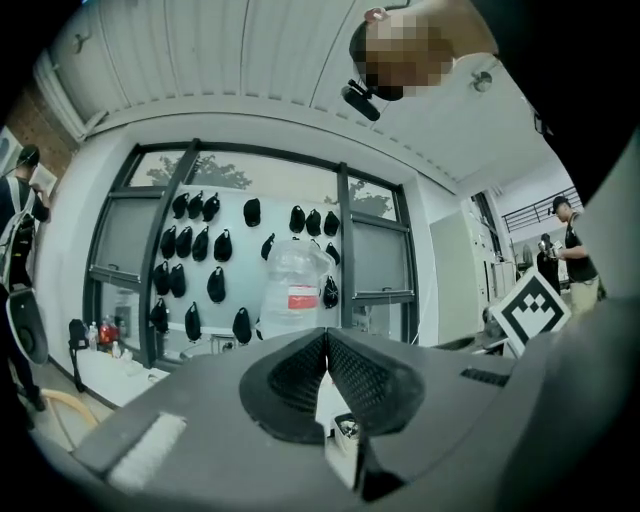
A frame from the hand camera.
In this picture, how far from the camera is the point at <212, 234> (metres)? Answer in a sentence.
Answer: It's about 1.08 m away.
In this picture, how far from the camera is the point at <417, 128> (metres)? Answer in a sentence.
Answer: It's about 1.26 m away.
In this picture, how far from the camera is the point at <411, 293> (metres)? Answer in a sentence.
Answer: It's about 1.52 m away.
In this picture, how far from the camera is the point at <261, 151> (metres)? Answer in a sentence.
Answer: It's about 1.37 m away.
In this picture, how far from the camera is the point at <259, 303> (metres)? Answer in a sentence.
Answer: It's about 1.10 m away.
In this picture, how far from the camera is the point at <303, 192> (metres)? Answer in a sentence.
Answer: It's about 1.45 m away.
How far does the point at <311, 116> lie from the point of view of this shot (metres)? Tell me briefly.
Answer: Looks like 1.21 m.
